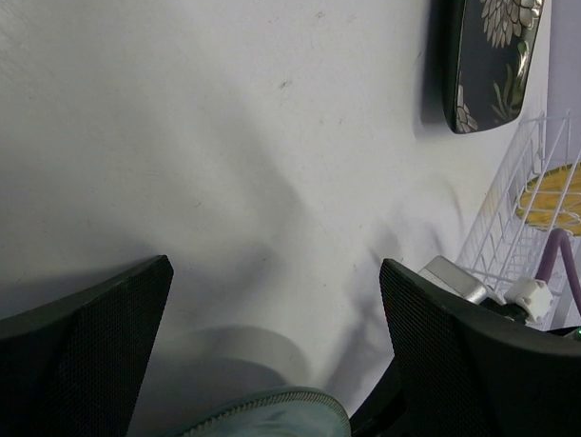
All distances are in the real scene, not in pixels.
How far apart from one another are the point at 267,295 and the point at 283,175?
0.213 ft

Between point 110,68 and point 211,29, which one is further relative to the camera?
point 211,29

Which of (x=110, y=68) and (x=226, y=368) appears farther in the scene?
(x=226, y=368)

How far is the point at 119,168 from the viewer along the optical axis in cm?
12.5

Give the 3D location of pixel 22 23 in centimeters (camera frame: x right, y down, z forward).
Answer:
(-7.1, -5.2, 9.7)

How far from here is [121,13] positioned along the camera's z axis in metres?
0.11

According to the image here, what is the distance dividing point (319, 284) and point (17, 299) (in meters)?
0.16

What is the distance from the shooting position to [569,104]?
593 mm

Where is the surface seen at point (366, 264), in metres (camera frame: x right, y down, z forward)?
(0.056, 0.034, 0.277)

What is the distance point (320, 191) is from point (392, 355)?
8.91 inches

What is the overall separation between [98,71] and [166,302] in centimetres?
8.9

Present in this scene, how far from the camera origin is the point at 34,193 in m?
0.11

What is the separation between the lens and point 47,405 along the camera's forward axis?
3.00 inches

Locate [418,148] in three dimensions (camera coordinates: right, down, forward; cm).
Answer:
(10.1, -5.5, 29.3)

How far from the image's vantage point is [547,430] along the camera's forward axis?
0.189ft

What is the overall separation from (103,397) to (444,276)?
0.19 meters

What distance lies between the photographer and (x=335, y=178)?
0.22 m

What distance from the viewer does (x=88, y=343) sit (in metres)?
0.09

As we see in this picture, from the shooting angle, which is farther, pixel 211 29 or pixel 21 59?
pixel 211 29

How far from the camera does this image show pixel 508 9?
0.34 m

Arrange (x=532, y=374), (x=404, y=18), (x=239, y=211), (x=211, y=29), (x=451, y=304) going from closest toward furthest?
(x=532, y=374), (x=451, y=304), (x=211, y=29), (x=239, y=211), (x=404, y=18)

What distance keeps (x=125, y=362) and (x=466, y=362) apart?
9.5cm

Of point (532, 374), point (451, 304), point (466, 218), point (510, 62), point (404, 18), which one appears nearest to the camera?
point (532, 374)
